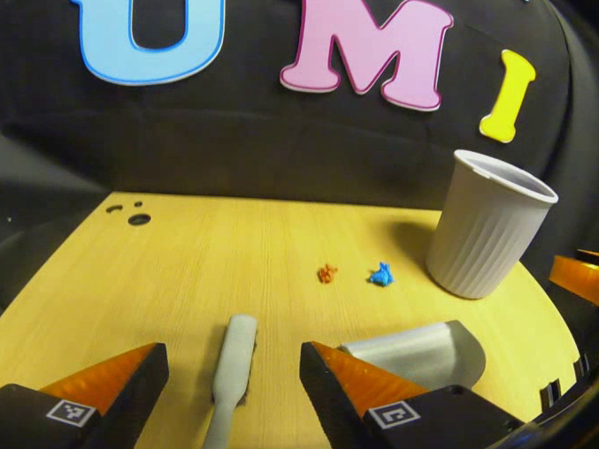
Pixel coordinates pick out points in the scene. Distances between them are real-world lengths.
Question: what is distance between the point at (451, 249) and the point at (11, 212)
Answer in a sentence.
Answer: distance from the point at (451, 249) to the point at (11, 212) is roughly 98.0 centimeters

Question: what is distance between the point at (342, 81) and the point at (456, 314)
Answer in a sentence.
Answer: distance from the point at (342, 81) to the point at (456, 314) is roughly 56.1 centimeters

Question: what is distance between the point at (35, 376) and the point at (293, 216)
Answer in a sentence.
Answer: distance from the point at (35, 376) to the point at (293, 216) is roughly 60.7 centimeters

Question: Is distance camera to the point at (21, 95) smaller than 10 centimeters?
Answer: no

